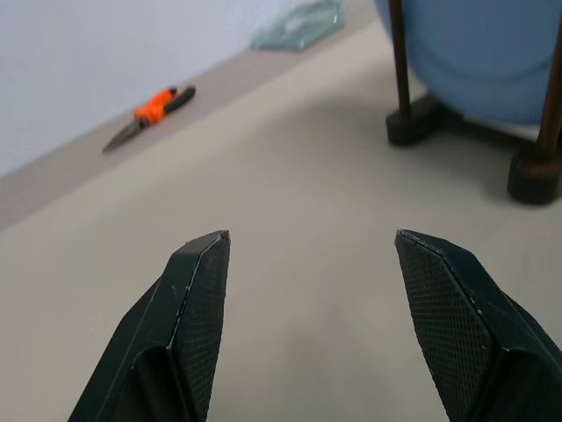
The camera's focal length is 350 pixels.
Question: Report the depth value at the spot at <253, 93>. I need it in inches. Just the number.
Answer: 16.1

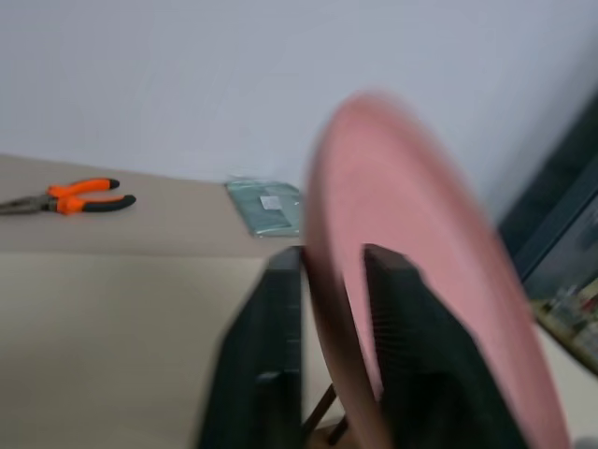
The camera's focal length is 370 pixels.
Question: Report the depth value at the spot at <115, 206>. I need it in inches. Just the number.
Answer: 16.9

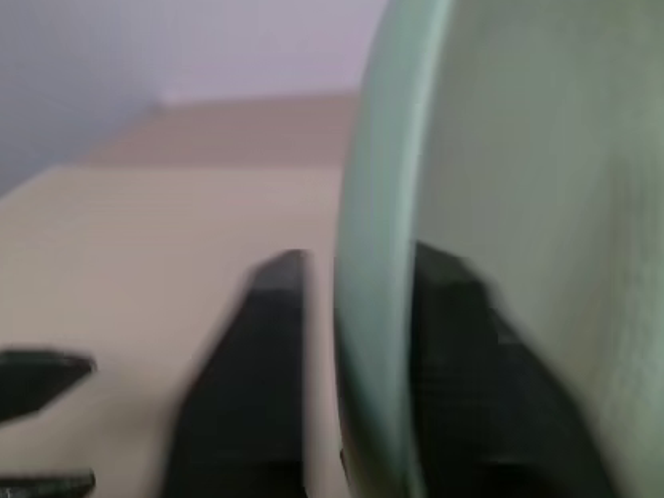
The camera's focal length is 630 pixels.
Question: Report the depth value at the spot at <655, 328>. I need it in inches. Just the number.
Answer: 7.7

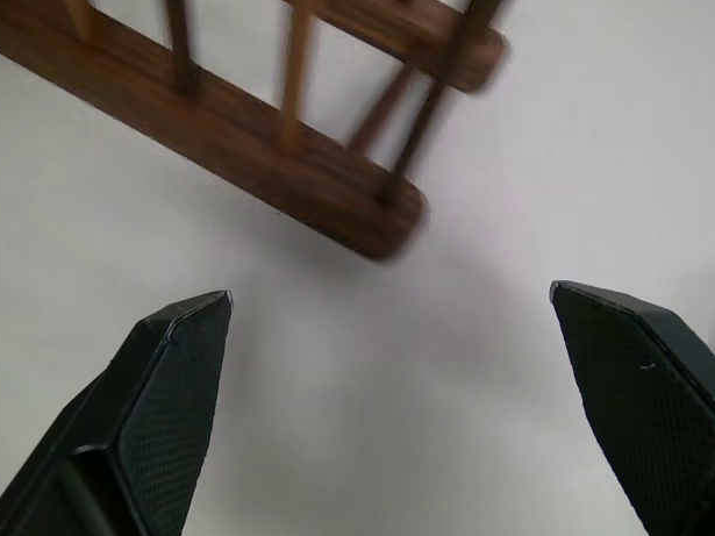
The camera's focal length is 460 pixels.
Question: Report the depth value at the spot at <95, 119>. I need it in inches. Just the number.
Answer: 6.1

